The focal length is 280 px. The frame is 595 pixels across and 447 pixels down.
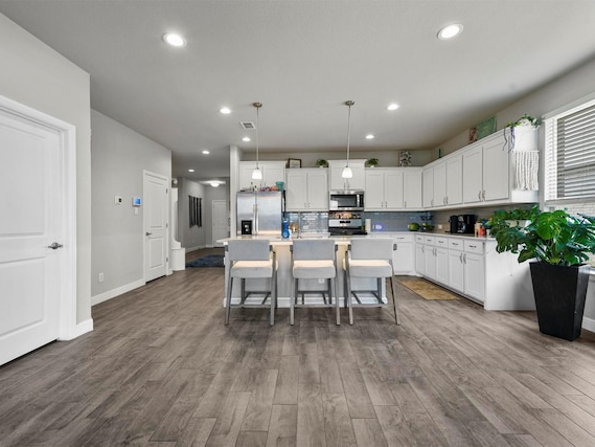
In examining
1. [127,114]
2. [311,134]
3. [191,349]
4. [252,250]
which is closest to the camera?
[191,349]

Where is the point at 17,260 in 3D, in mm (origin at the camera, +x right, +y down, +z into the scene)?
(-2327, 304, 2318)

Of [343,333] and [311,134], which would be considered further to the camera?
[311,134]

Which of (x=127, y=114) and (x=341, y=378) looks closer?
(x=341, y=378)

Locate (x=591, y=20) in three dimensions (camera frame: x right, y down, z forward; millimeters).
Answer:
(2331, -1609, 2229)

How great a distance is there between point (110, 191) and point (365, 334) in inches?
162

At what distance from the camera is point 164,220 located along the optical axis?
19.0 feet

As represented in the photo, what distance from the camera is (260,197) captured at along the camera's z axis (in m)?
5.70

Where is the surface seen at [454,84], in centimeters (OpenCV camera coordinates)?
(182, -161, 325)

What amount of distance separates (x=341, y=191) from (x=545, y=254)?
3.64 m

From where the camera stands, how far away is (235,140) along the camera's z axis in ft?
17.9

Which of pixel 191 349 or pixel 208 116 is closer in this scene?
pixel 191 349

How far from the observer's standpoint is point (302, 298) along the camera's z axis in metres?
3.63

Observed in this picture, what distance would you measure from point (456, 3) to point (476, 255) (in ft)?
9.69

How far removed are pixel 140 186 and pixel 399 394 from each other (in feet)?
16.4

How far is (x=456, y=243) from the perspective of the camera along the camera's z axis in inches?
167

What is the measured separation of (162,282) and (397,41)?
529cm

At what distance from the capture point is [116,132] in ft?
14.4

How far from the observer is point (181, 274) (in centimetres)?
611

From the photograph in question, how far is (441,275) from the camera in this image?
4.72 meters

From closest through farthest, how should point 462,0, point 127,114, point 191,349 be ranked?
1. point 462,0
2. point 191,349
3. point 127,114

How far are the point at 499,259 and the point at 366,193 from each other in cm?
288

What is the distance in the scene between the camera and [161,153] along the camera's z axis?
18.9ft
